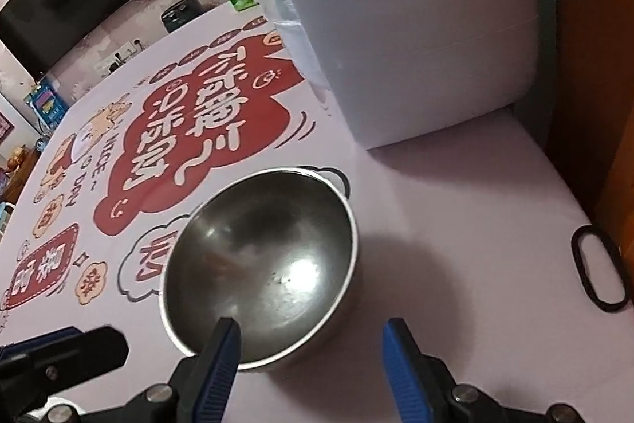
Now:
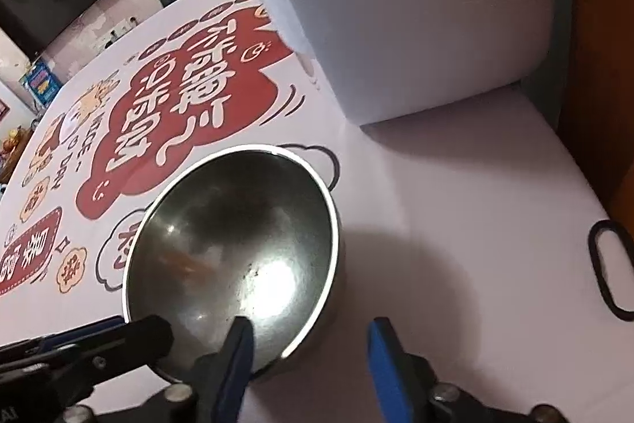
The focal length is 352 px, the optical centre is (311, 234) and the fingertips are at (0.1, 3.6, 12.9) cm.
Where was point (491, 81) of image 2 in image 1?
[486, 106]
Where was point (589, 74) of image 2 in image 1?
[571, 97]
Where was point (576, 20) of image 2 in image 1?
[560, 48]
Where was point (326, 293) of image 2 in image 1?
[341, 294]
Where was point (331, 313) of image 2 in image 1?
[345, 312]
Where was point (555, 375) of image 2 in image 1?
[549, 365]
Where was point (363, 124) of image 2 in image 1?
[370, 148]
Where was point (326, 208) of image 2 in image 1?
[347, 220]
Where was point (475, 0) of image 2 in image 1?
[470, 35]
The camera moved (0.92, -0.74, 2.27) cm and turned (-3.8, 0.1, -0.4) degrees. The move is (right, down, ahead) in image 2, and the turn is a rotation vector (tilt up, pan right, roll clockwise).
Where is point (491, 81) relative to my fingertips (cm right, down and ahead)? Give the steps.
In image 1: (486, 106)
Lens distortion: too large to triangulate
Depth ≈ 17.8 cm
Right of the camera ≈ 10.9 cm
Down from the camera ≈ -9.3 cm
Offset = (right, down, depth) - fingertips = (10.9, -9.3, 17.8) - (0.1, 3.6, 12.9) = (10.8, -12.9, 4.9) cm
If I closed now, would that point be between the fingertips? no
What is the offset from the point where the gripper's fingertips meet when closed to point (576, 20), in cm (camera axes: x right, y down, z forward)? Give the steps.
In image 1: (560, 48)
Lens distortion: too large to triangulate
Depth ≈ 12.5 cm
Right of the camera ≈ 14.8 cm
Down from the camera ≈ -11.9 cm
Offset = (right, down, depth) - fingertips = (14.8, -11.9, 12.5) - (0.1, 3.6, 12.9) = (14.7, -15.5, -0.4) cm
If I closed now, would that point be between the fingertips? no
